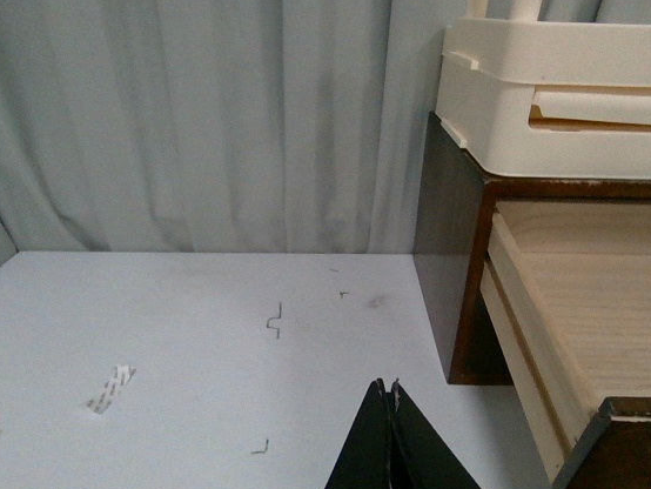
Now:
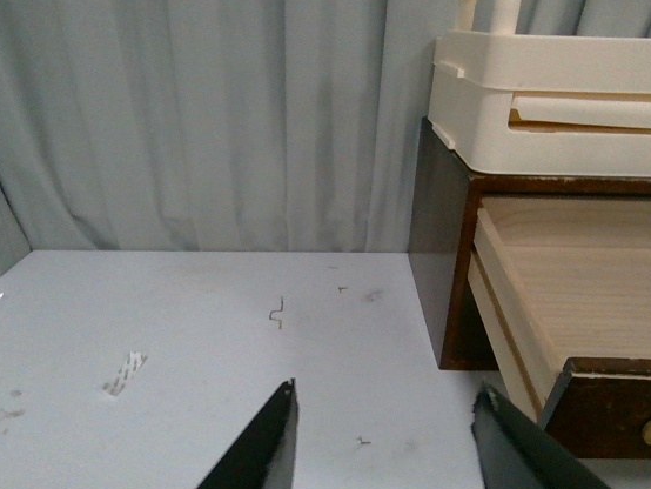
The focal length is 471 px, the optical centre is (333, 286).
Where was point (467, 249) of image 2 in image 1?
[480, 258]
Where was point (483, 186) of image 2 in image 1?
[499, 189]
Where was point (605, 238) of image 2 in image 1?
[629, 245]
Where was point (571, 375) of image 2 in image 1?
[610, 418]
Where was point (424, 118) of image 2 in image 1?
[432, 113]
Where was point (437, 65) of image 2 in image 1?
[447, 56]
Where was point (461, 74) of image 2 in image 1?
[474, 66]
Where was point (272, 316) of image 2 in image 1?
[269, 324]
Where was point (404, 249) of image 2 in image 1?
[409, 251]
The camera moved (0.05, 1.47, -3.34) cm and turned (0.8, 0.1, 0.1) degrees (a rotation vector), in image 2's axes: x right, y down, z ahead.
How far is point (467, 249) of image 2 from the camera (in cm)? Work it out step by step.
Match in image 1: (480, 258)
Lens distortion: small
Without the rotation = (480, 258) rotated by (-0.8, -0.1, -0.1) degrees = (479, 264)
Parallax in y = 264 - 249 = 15 px
Pixels from centre = 264 - 286 = -22 px
Depth = (focal length * move down - pixels from centre * move ahead) / parallax = (471 * 1.47 - (-22) * (-3.34)) / 15 = (692.37 - 73.48) / 15 = 618.89 / 15 = 41.3 cm
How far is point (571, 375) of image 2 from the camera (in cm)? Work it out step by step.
Match in image 1: (610, 418)
Lens distortion: small
Without the rotation = (610, 418) rotated by (-0.8, -0.1, -0.1) degrees = (610, 424)
Parallax in y = 424 - 375 = 49 px
Pixels from centre = 424 - 286 = 138 px
Depth = (focal length * move down - pixels from centre * move ahead) / parallax = (471 * 1.47 - 138 * (-3.34)) / 49 = (692.37 - (-460.92)) / 49 = 1153.29 / 49 = 23.5 cm
